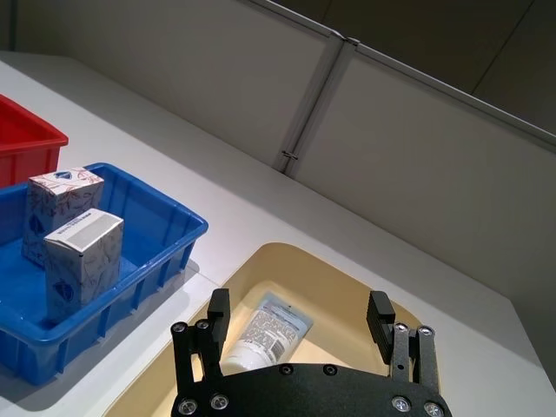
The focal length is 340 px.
Operator: checking depth order, pixel [26, 287] or pixel [192, 152] nearer the camera?
a) pixel [26, 287]
b) pixel [192, 152]
Robot: a)
Operator: Compare the depth of pixel [171, 306] and pixel [450, 391]. Which is farther?
a) pixel [450, 391]
b) pixel [171, 306]
Robot: a)
Operator: From this vantage point, how far off is pixel [350, 386]?
a) 7.8 centimetres
b) 11.1 centimetres
Robot: b)
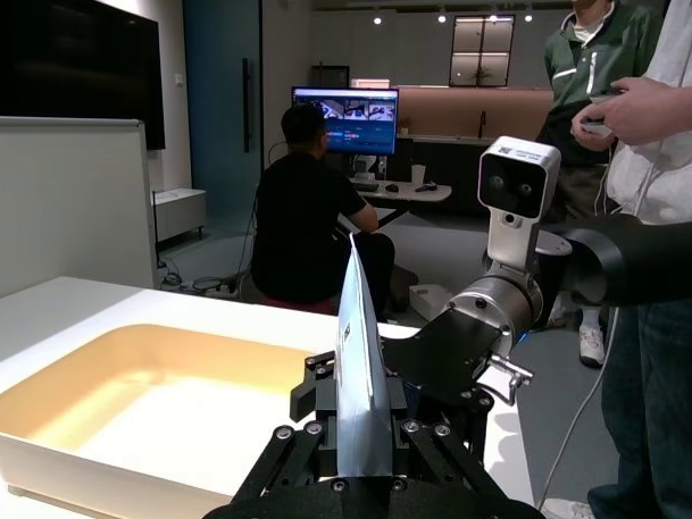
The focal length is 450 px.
Operator: checking depth order, pixel [22, 61] or pixel [474, 241] nearer the camera?
a) pixel [474, 241]
b) pixel [22, 61]
Robot: b)
Operator: Compare the depth of pixel [153, 34] and pixel [368, 148]. Which is farther?
a) pixel [153, 34]
b) pixel [368, 148]
Robot: a)
Operator: From this vantage point, how far off is pixel [241, 287]?
a) 799.9 centimetres
b) 447.6 centimetres
c) 250.5 centimetres
d) 140.1 centimetres
Robot: c)
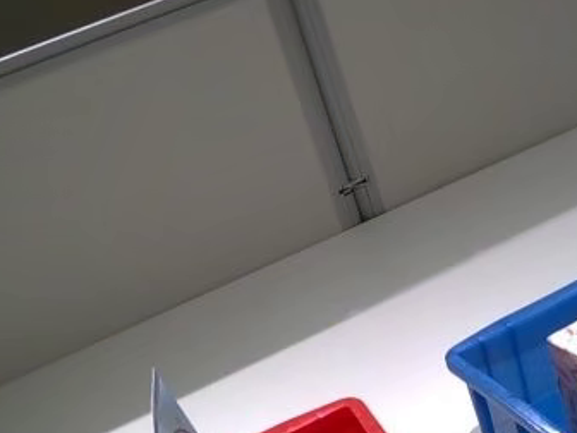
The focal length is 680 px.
Operator: checking depth order, pixel [576, 392] or pixel [318, 55] nearer the camera?
a) pixel [318, 55]
b) pixel [576, 392]
Robot: b)
Operator: Compare the depth of pixel [79, 23] and pixel [292, 121]. Which is farther?
a) pixel [79, 23]
b) pixel [292, 121]
Robot: a)
Operator: From this vantage point, how far off is pixel [316, 81]?
a) 63.1 centimetres
b) 91.4 centimetres
Robot: b)
